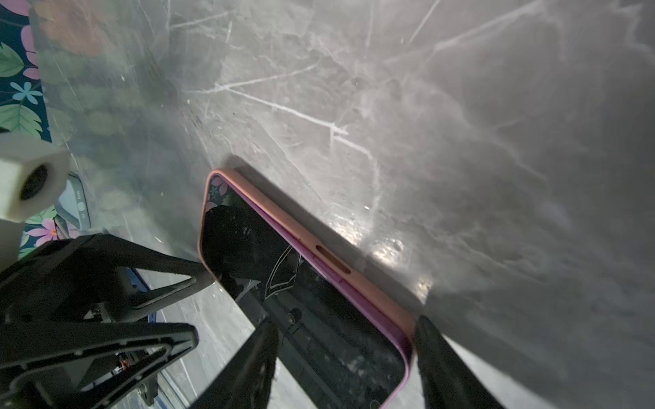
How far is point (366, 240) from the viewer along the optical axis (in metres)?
0.109

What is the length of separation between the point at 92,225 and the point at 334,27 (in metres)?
0.456

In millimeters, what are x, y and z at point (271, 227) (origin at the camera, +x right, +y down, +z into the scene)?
(-38, 15, 123)

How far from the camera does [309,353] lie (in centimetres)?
12.0

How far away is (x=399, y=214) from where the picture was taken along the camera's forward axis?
0.324 feet

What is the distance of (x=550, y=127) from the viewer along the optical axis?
0.230 ft

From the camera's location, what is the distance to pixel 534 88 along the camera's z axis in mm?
70

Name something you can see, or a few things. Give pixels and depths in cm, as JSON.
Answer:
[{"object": "pink phone case", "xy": [294, 228], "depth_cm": 12.0}, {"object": "dark screen", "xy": [319, 318], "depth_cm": 11.3}]

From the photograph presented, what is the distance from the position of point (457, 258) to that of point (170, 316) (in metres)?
0.302

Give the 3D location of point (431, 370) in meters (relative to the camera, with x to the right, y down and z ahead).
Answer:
(0.028, 0.052, 0.073)

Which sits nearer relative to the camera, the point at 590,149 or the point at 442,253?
the point at 590,149

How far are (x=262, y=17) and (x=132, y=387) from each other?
0.198m

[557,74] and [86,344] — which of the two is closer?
[557,74]

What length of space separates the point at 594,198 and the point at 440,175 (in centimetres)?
4.3

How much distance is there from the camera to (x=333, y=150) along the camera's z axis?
0.361 feet

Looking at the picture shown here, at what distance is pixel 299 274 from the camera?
117mm

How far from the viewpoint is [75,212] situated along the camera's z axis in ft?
1.184

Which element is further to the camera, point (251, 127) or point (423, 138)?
point (251, 127)
